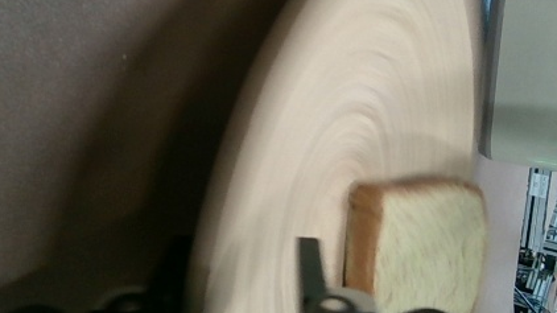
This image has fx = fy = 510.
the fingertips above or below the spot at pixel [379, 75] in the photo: below
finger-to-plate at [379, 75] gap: 13.2 cm
